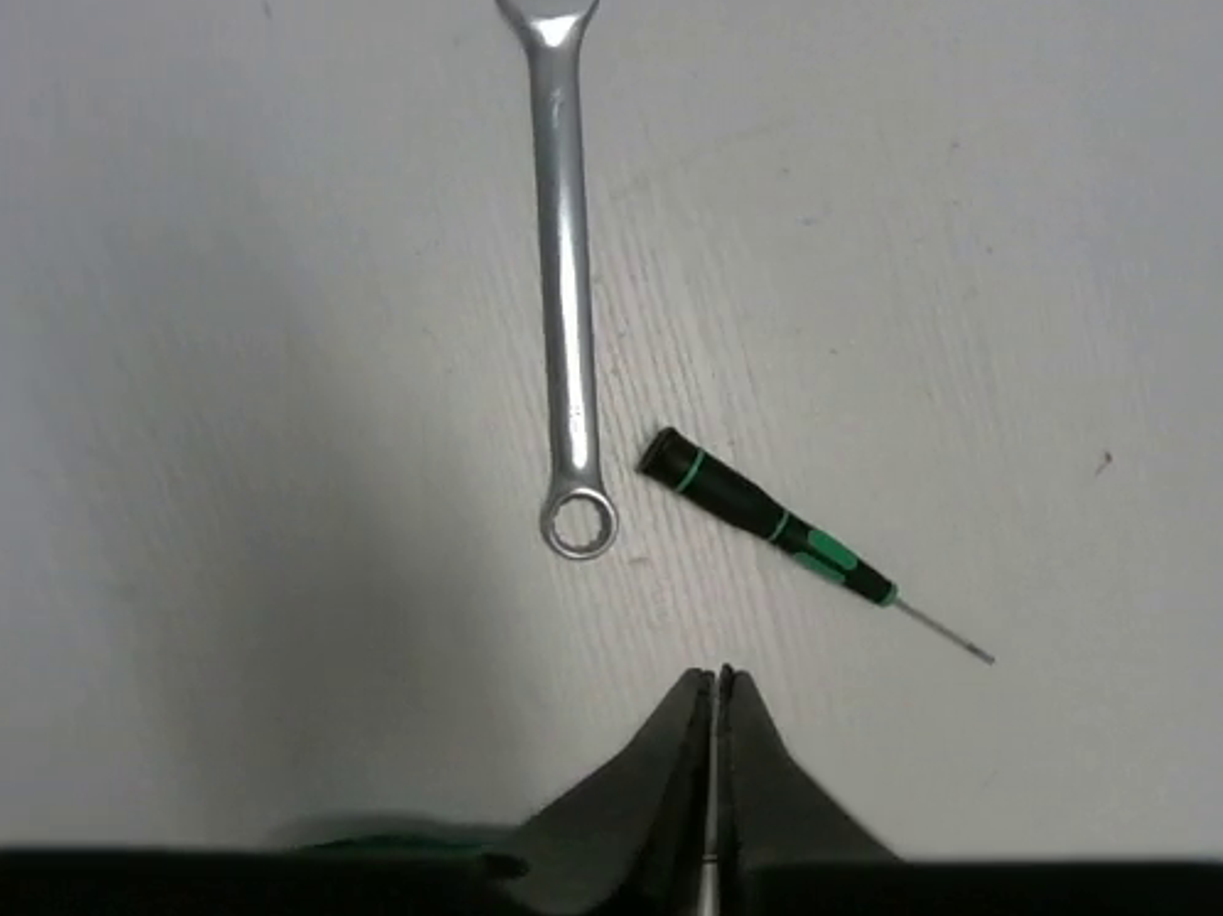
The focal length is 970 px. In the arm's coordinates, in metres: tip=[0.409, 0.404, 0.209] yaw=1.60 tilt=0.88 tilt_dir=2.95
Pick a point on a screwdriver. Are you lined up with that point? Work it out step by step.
Screwdriver: at (671, 460)
Where the gripper would land if lowered vertically: (601, 615)
Offset right in the picture ~ 0.019 m
Offset up in the picture ~ 0.050 m
Picture right, in the arm's axes = (cos(yaw), sin(yaw)) = (cos(1.60), sin(1.60)) = (-0.029, 1.000)
Picture up, in the arm's axes = (-sin(yaw), cos(yaw)) = (-1.000, -0.029)
Move = offset right * picture right + offset up * picture up = 0.019 * (-0.029, 1.000) + 0.050 * (-1.000, -0.029) = (-0.051, 0.018) m
Target = tip + move = (0.409, 0.404) + (-0.051, 0.018) = (0.358, 0.422) m
Length of the move = sqrt((-0.051)**2 + 0.018**2) = 0.054 m
Lined up (within 0.02 m)? 0.054 >= 0.02, so no
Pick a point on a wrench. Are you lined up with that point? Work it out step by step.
Wrench: at (556, 89)
Where the gripper would land if lowered vertically: (601, 615)
Offset right in the picture ~ -0.016 m
Offset up in the picture ~ 0.164 m
Picture right, in the arm's axes = (cos(yaw), sin(yaw)) = (cos(1.60), sin(1.60)) = (-0.029, 1.000)
Picture up, in the arm's axes = (-sin(yaw), cos(yaw)) = (-1.000, -0.029)
Move = offset right * picture right + offset up * picture up = -0.016 * (-0.029, 1.000) + 0.164 * (-1.000, -0.029) = (-0.164, -0.021) m
Target = tip + move = (0.409, 0.404) + (-0.164, -0.021) = (0.245, 0.383) m
Length of the move = sqrt((-0.164)**2 + (-0.021)**2) = 0.165 m
Lined up (within 0.02 m)? 0.165 >= 0.02, so no
